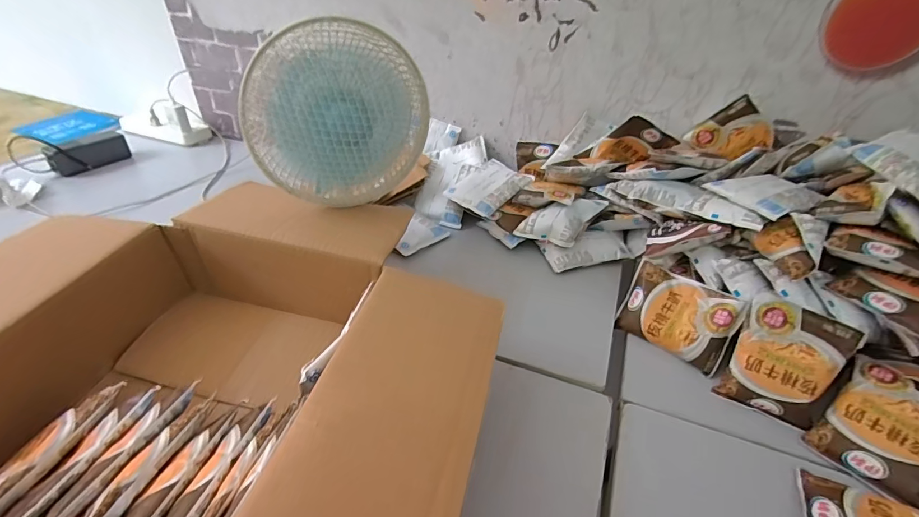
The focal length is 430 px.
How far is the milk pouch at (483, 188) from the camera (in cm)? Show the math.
Edge pixels: (443, 195), (533, 177)
Real span ≈ 15.2 cm
Span in the image = √((533 − 443)² + (195 − 177)²) = 92 px
Depth = focal length × real span / span in the image = 430 × 15.2 / 92 = 71.0 cm
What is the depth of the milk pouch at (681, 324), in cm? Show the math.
Edge pixels: (629, 287), (732, 336)
Real span ≈ 14.0 cm
Span in the image = √((732 − 629)² + (336 − 287)²) = 114 px
Depth = focal length × real span / span in the image = 430 × 14.0 / 114 = 52.8 cm
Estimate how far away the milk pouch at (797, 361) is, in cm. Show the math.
Edge pixels: (738, 334), (843, 382)
Real span ≈ 12.3 cm
Span in the image = √((843 − 738)² + (382 − 334)²) = 115 px
Depth = focal length × real span / span in the image = 430 × 12.3 / 115 = 46.0 cm
